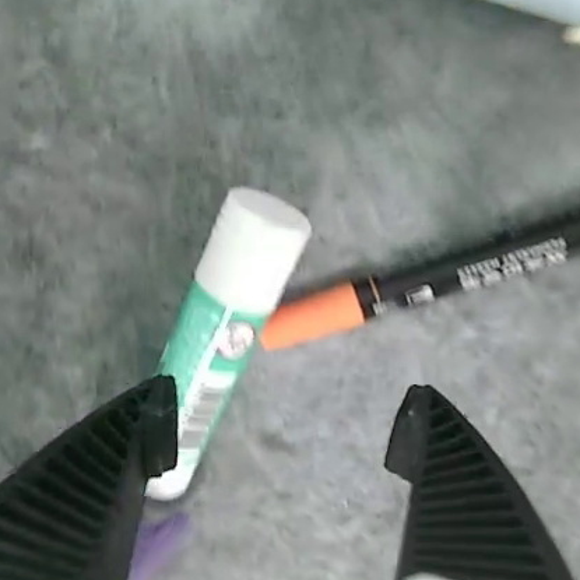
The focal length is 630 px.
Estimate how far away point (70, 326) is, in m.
0.163
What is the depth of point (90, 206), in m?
0.149
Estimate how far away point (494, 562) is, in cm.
8.1
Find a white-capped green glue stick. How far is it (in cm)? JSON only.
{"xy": [260, 235], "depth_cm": 13.5}
